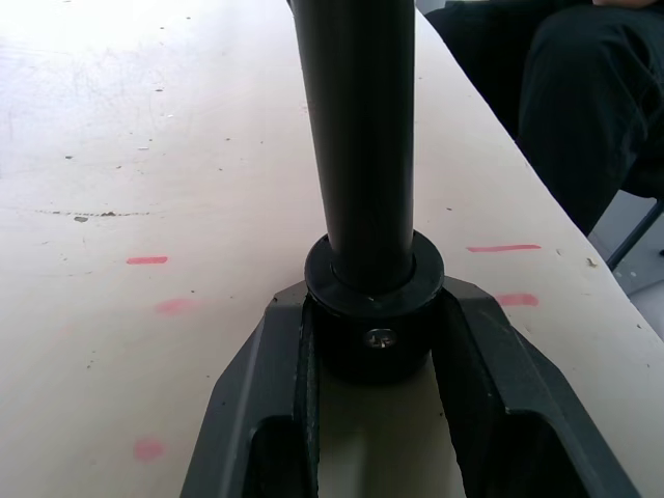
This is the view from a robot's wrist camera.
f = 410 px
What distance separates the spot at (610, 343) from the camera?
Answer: Around 0.106 m.
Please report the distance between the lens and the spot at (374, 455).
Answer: Around 0.082 m.
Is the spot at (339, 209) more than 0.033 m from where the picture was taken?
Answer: Yep.
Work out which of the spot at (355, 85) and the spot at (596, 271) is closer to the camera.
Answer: The spot at (355, 85).
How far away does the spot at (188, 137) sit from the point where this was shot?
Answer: Around 0.174 m.
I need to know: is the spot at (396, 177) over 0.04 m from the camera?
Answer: Yep.
